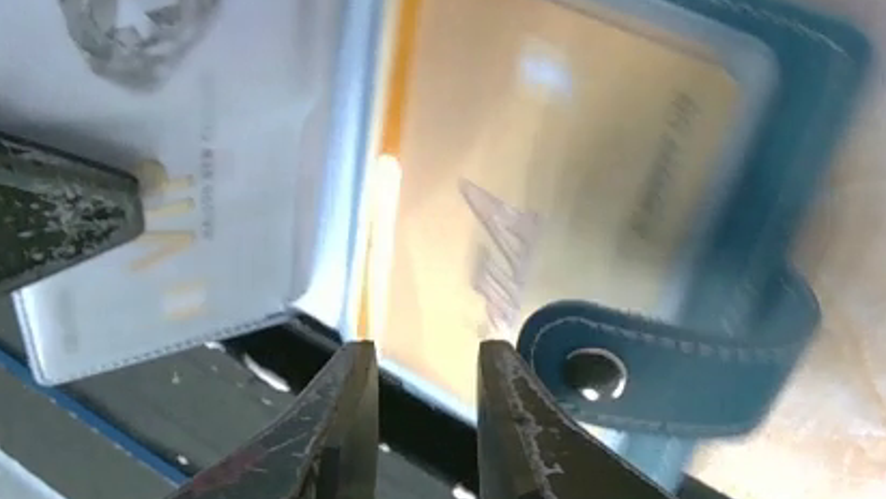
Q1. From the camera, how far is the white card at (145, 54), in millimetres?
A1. roughly 140 mm

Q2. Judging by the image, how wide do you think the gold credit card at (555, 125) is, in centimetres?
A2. roughly 6.1 cm

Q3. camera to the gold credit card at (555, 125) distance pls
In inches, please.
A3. roughly 6.1 in

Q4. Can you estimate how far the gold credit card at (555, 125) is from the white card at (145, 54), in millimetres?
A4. roughly 65 mm

